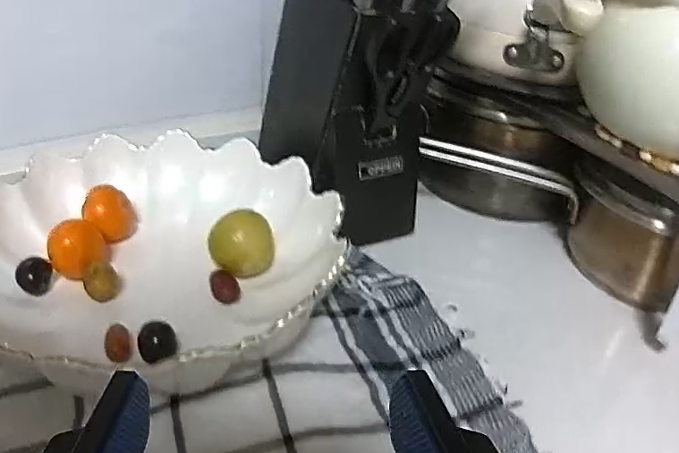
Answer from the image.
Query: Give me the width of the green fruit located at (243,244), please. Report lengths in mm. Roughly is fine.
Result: 47 millimeters
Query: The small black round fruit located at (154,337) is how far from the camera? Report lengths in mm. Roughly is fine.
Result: 320 millimeters
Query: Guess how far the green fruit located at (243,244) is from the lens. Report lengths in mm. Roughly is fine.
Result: 385 millimeters
